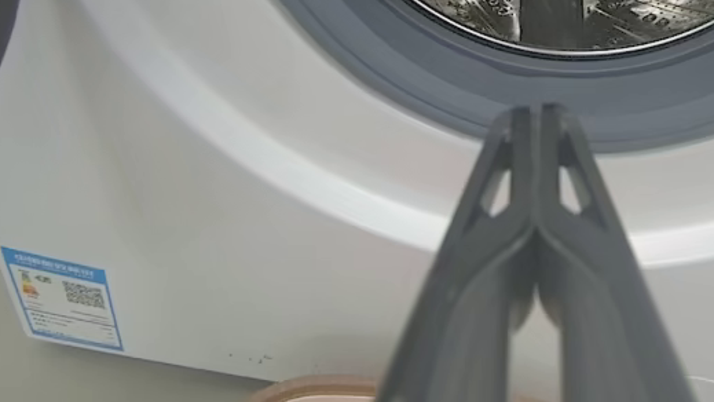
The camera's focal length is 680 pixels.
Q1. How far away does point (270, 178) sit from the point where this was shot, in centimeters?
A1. 42.1 cm

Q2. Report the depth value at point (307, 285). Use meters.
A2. 0.490 m

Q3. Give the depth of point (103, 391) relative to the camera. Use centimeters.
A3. 62.3 cm

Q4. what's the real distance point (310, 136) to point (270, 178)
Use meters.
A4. 0.032 m

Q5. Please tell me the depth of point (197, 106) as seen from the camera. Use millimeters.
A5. 402 mm

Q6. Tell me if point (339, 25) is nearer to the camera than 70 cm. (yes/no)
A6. Yes

